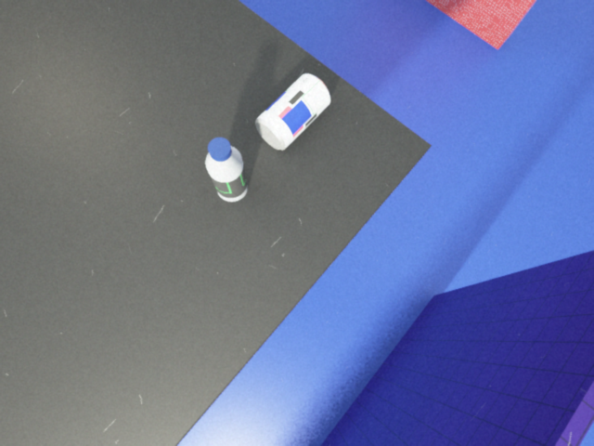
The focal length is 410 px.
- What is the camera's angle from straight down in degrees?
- 16°
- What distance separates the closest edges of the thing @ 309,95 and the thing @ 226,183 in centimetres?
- 7.1 cm
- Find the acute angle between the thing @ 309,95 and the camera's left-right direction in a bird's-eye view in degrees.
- 48°
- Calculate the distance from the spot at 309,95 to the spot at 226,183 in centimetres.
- 20.3 cm
